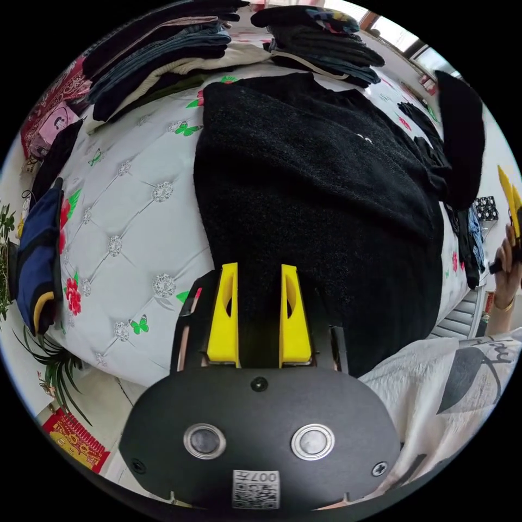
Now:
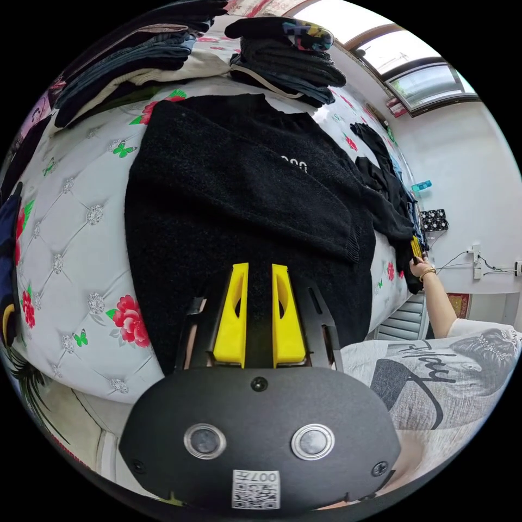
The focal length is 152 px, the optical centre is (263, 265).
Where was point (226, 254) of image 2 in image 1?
[316, 230]
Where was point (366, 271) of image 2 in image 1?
[437, 256]
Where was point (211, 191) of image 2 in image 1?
[296, 163]
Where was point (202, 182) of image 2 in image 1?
[284, 154]
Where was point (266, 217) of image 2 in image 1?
[353, 191]
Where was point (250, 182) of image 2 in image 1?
[332, 155]
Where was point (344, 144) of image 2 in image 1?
[399, 123]
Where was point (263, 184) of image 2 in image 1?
[344, 158]
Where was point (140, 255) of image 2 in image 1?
[220, 232]
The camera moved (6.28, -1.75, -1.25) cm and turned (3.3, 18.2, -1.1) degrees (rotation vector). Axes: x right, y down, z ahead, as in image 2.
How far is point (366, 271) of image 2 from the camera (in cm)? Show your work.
Same point in image 1: (437, 256)
Lens distortion: too large to triangulate
Estimated depth ≈ 36.2 cm
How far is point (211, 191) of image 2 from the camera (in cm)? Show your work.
Same point in image 1: (296, 163)
Lens distortion: too large to triangulate
Estimated depth ≈ 19.9 cm
